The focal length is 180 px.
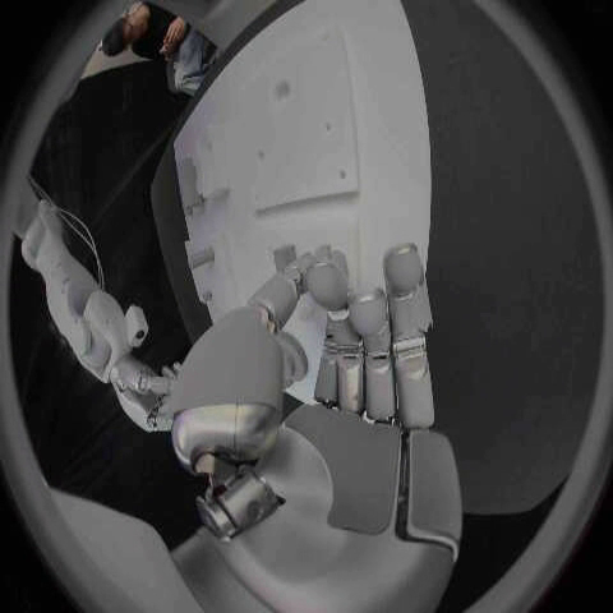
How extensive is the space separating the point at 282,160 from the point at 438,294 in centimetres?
15.4

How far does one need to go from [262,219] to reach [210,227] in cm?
12.1

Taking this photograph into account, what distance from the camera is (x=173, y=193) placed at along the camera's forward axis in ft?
0.952

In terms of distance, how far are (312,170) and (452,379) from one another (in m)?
0.192

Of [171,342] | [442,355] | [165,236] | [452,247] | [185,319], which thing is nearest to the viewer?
[452,247]

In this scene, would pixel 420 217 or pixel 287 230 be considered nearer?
pixel 420 217

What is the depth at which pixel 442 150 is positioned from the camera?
0.075 metres

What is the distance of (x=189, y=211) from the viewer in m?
0.256

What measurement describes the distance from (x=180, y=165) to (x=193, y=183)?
3.2cm

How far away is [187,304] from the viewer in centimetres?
47.2

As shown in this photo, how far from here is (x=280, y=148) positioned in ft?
0.416

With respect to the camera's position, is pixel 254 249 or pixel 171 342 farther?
pixel 171 342

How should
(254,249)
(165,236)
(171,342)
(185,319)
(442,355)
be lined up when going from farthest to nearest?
1. (171,342)
2. (185,319)
3. (165,236)
4. (254,249)
5. (442,355)

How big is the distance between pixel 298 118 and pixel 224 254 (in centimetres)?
16.5

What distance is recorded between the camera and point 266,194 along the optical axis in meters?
0.151

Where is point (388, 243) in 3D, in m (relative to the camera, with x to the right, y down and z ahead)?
(0.059, -0.036, 0.117)

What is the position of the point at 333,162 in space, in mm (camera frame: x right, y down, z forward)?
(18, -83, 111)

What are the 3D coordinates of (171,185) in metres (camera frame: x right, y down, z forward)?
(-0.309, -0.214, 0.284)

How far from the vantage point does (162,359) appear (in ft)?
4.151

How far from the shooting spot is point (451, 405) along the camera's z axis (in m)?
0.131

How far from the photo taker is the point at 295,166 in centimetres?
12.6

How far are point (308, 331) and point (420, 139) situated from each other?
176mm

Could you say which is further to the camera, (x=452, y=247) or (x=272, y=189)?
(x=272, y=189)
